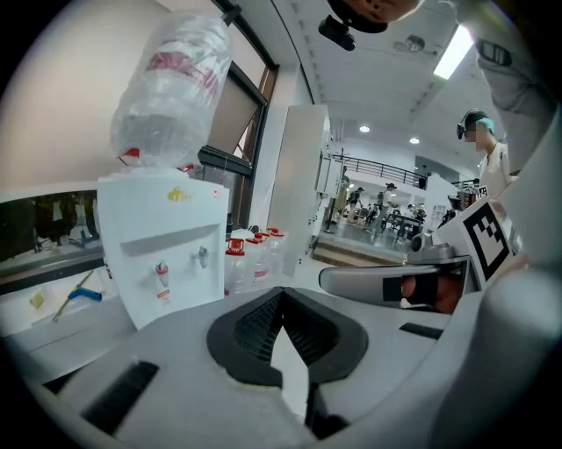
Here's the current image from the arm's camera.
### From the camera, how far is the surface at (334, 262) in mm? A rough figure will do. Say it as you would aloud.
one thousand eight hundred forty-nine millimetres

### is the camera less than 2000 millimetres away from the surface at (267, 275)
yes

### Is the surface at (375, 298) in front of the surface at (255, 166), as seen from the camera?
yes

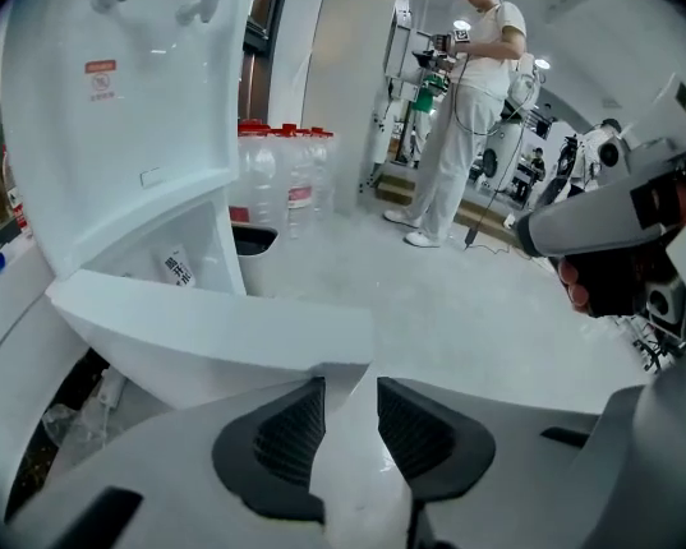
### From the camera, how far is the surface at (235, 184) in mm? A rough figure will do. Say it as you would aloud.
five hundred thirty-nine millimetres

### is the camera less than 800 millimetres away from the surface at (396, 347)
yes

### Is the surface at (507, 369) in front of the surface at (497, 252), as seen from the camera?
yes

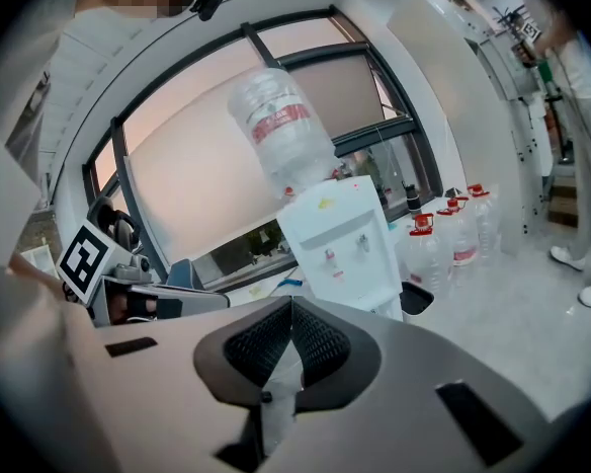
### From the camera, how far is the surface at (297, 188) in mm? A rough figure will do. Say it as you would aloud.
four hundred seventy-two millimetres

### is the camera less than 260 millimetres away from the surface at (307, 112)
no

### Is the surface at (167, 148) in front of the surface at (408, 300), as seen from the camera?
no

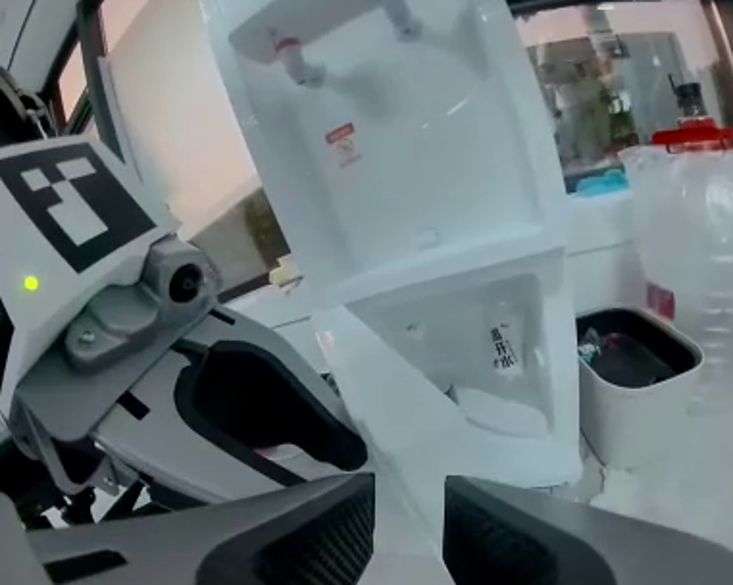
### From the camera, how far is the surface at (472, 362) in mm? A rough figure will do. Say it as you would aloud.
four hundred sixty-six millimetres

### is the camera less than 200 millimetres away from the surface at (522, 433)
no

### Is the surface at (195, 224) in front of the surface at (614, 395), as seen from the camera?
no

